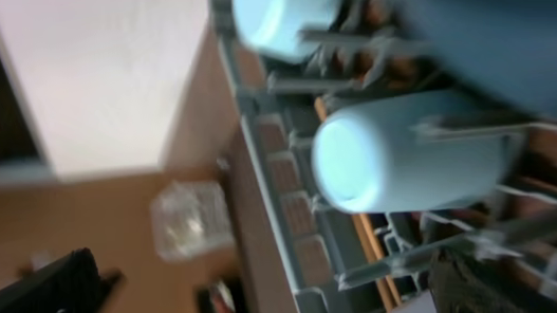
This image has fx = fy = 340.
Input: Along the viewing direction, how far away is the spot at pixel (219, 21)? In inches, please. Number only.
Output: 14.2
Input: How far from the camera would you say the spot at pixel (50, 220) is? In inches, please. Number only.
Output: 42.2
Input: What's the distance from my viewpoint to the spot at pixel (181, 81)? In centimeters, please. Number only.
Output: 82.5
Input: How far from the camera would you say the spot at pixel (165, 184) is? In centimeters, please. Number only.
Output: 120.9
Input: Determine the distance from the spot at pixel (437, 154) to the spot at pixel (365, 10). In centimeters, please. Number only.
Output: 16.9
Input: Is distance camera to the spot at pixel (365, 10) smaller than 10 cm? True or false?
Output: false
